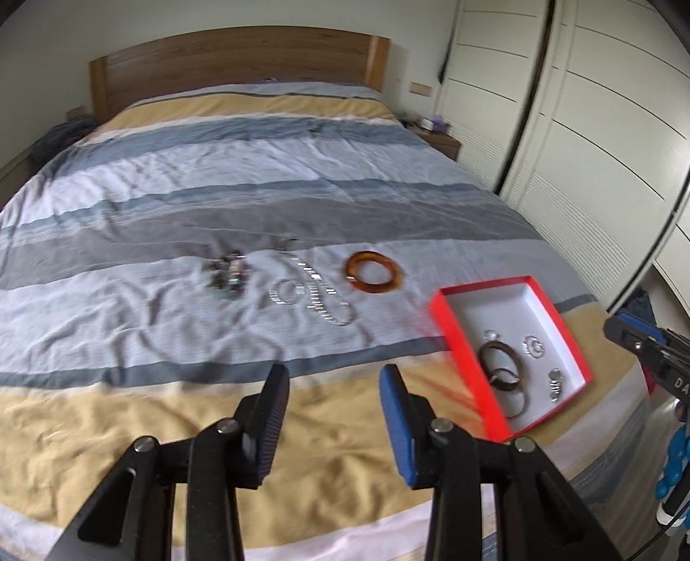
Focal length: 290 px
The distance from the camera to the surface at (454, 102) is 1.60m.
Measured from the camera, the surface at (138, 123) is 0.90m away.
Along the camera's viewing axis, the surface at (290, 59) is 1.29m out.
